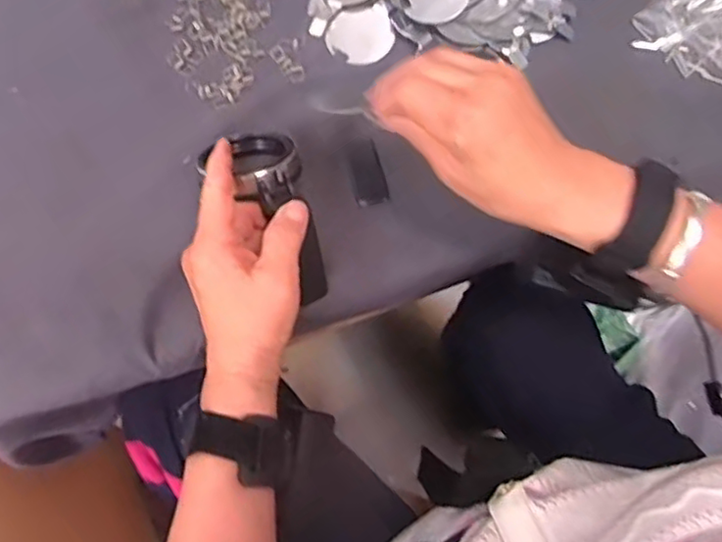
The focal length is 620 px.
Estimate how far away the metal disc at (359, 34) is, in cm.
51.8
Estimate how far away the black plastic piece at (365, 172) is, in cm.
45.6
